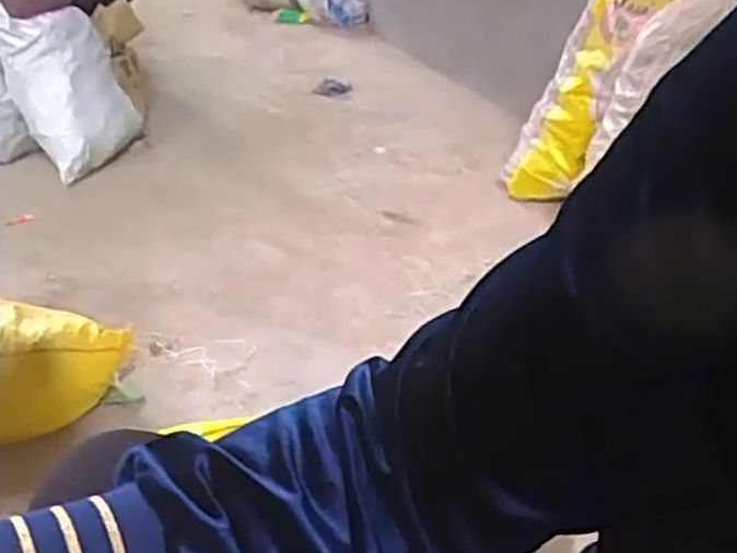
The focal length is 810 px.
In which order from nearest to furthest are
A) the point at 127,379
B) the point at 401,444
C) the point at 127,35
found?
the point at 401,444
the point at 127,379
the point at 127,35

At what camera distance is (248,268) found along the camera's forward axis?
1.761 m

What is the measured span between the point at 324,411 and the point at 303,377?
39.78 inches

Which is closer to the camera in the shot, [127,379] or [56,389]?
[56,389]

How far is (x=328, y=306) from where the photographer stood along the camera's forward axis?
155.9 cm

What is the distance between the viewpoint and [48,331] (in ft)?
4.084

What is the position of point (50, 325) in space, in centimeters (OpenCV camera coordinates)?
(-51.4, 7.9, 125.8)

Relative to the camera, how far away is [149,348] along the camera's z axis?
4.813ft

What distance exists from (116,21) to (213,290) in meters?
1.317

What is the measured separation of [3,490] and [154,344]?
0.421 meters

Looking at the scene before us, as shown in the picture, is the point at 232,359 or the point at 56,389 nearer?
the point at 56,389

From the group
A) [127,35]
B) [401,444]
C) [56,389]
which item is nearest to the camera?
[401,444]

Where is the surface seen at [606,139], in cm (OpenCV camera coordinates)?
(48.7, -28.1, 175.5)

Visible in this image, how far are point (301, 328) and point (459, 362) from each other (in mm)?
1177

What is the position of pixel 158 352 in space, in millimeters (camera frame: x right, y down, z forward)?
(-387, 140, 1447)

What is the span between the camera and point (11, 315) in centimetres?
127.8

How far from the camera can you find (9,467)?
1134 mm

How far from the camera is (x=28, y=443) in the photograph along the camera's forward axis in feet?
3.879

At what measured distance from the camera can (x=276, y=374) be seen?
4.498 feet

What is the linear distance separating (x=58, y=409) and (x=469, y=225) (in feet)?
3.486

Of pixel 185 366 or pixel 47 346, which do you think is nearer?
pixel 47 346

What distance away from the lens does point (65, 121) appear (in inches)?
81.59

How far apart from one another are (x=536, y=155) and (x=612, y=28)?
1.030ft
